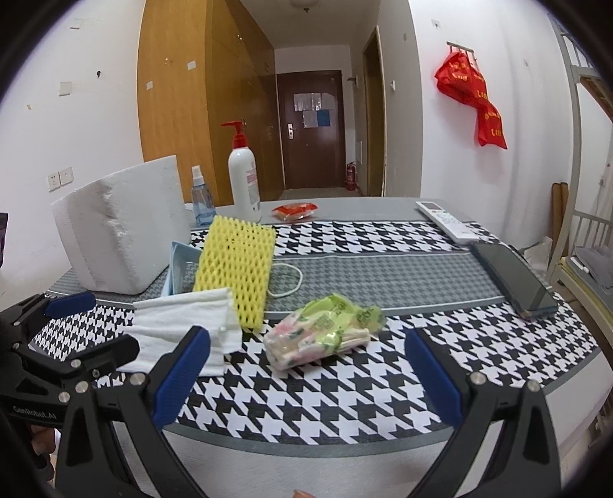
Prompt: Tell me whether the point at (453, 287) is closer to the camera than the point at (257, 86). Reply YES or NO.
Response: YES

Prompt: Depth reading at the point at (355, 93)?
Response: 280.9 cm

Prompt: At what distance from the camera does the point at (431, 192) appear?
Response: 122.5 cm

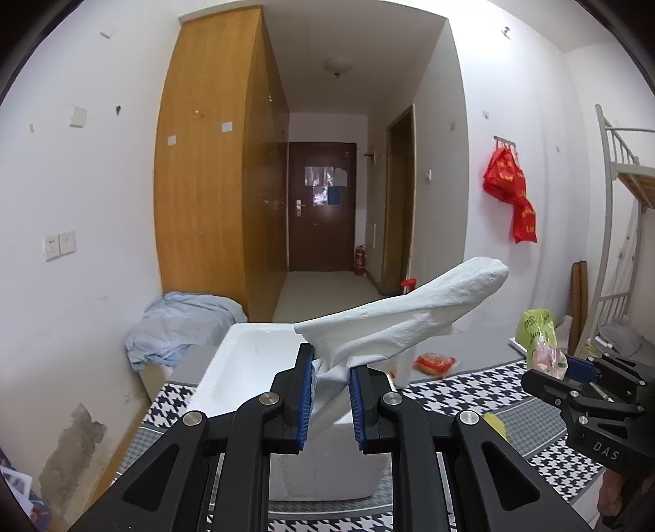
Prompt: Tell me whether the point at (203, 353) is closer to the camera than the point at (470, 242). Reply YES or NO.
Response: YES

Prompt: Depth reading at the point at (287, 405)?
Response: 7.7 cm

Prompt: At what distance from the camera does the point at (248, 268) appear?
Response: 146.9 cm

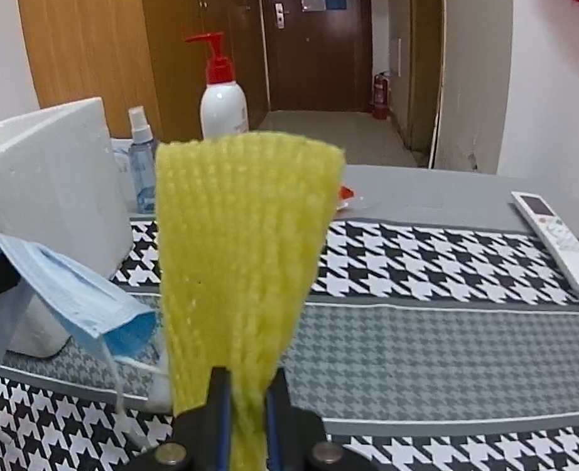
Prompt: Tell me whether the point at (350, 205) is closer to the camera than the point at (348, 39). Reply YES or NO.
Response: YES

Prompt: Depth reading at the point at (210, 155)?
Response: 11.6 cm

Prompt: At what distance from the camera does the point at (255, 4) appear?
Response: 312.7 cm

